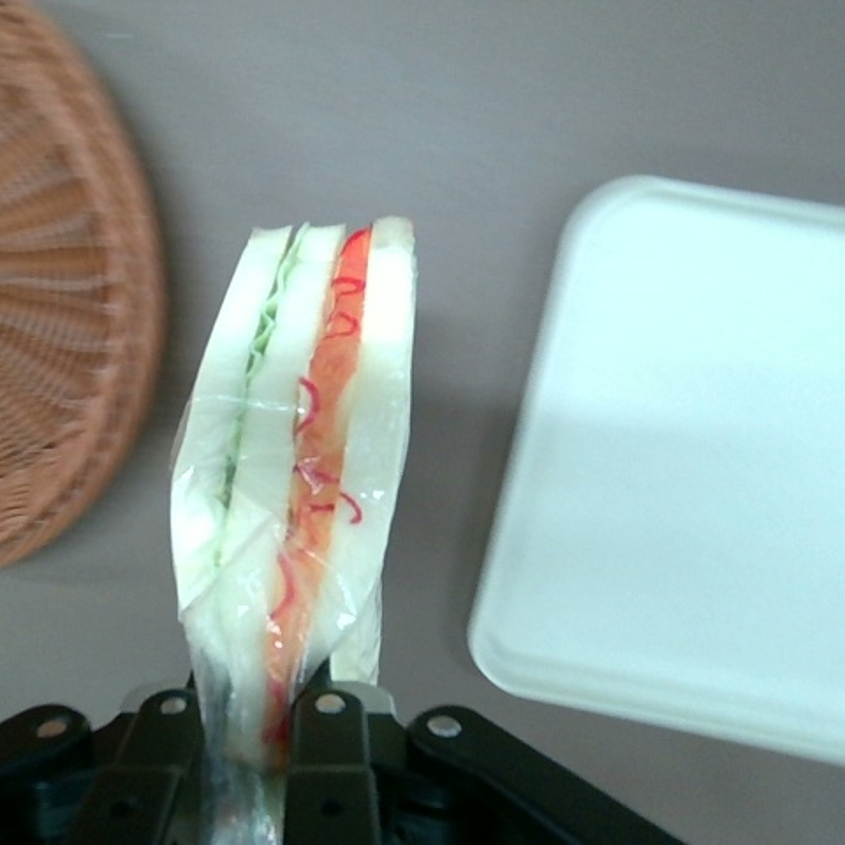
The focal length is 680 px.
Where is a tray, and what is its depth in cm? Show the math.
Pixel: (706, 477)
Edge pixels: (669, 725), (782, 199)
Size in the image = √((782 - 669)² + (725 - 199)²) = 538 px
Physical size ≈ 27.1 cm
Distance = focal length · physical size / size in the image = 680 · 27.1 / 538 = 34.3 cm
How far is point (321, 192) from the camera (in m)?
0.328
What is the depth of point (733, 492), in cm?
33.8
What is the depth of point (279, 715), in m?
0.127
